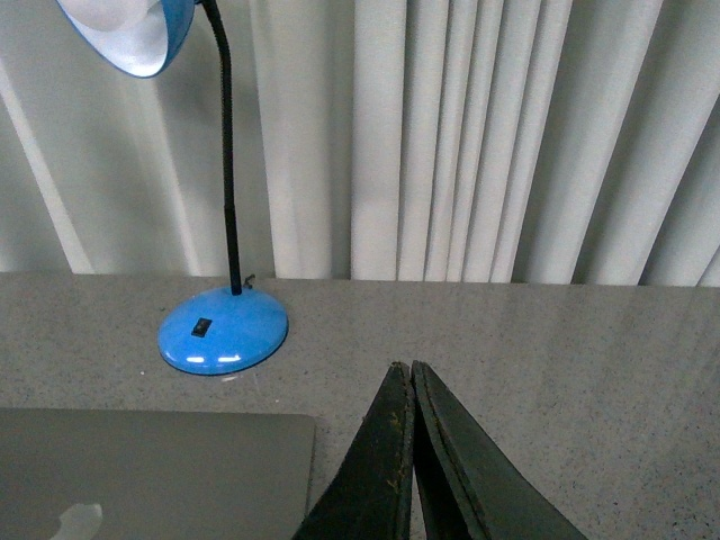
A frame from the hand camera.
Quick check: how far is the surface at 394,296 from the laptop at 159,474? Reply in plain English.
Straight line: 32.2 centimeters.

I want to know how far the laptop at 159,474 is from the camera. Reply in plain English.
I'd say 34.1 centimeters.

Camera distance of the surface at 19,26? Reply in plain English.
Around 43.7 centimeters.

Which is closer to where the photo was taken from, the surface at 620,477 or the surface at 97,260? Reply in plain English.
The surface at 620,477 is in front.

